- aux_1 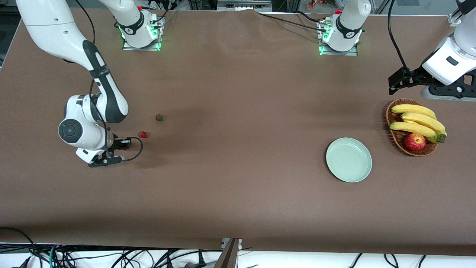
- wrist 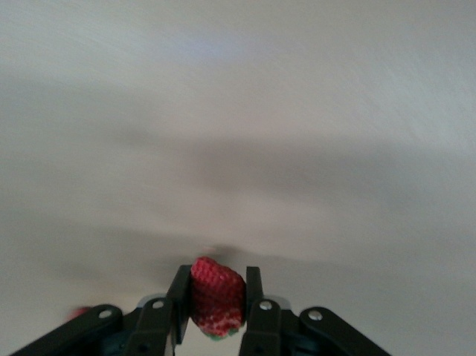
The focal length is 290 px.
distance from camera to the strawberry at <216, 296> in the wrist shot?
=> 14.0 centimeters
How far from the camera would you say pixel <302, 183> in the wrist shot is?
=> 17.2 centimeters
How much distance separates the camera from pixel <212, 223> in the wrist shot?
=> 17.8 centimeters
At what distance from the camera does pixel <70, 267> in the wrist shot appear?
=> 18.4 centimeters
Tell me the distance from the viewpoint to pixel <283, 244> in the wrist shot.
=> 18.2 centimeters
